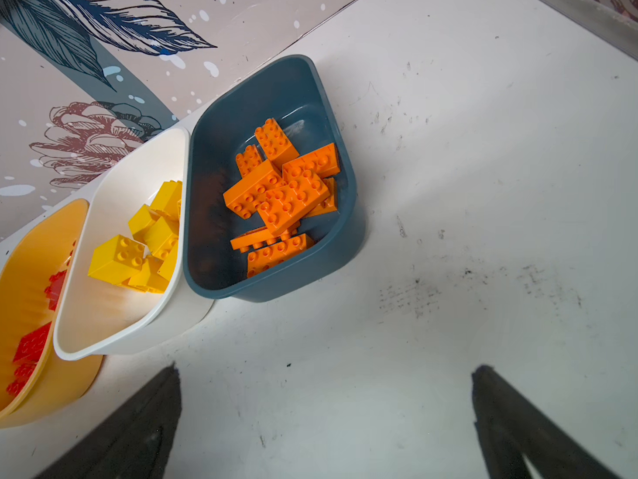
need width of the yellow brick at (116, 257)
Give it in centimetres. Format: JSON
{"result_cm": 5.2}
